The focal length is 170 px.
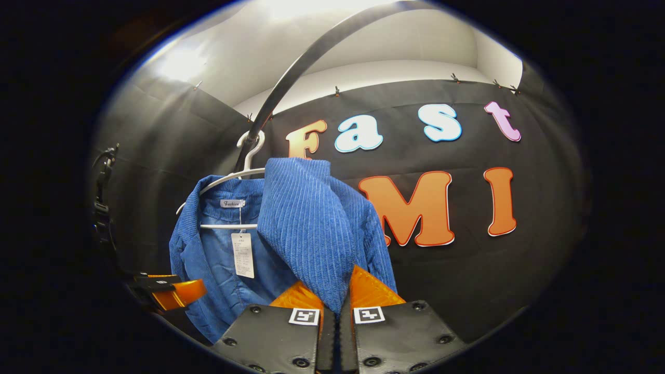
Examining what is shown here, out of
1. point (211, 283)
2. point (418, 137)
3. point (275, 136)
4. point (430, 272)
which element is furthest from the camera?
point (275, 136)

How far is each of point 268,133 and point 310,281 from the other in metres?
1.245

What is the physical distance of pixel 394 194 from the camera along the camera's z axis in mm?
602

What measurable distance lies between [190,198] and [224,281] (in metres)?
0.193

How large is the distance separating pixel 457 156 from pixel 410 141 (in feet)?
0.702

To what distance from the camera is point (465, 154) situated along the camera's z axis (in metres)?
0.502

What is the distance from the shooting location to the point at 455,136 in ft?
1.753

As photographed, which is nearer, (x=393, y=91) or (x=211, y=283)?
(x=211, y=283)

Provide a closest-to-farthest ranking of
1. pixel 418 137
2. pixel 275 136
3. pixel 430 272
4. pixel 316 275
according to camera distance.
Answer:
pixel 316 275, pixel 430 272, pixel 418 137, pixel 275 136

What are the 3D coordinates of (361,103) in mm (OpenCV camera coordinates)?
(155, -554, 808)

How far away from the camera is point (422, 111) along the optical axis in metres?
0.633

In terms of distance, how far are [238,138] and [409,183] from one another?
1173 mm

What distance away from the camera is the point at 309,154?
0.858m

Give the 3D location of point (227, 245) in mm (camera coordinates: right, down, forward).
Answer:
(-207, 120, 262)

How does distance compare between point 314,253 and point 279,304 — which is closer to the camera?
point 279,304

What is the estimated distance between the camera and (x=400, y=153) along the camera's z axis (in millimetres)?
632

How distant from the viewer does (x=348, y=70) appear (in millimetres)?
1633

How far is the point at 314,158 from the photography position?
0.832m

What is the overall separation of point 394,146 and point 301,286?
2.252 ft

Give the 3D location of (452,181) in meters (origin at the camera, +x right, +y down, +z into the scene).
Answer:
(0.437, -0.040, 0.507)

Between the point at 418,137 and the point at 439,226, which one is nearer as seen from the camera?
the point at 439,226

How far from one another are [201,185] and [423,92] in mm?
1022

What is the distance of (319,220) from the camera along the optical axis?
12.8 cm
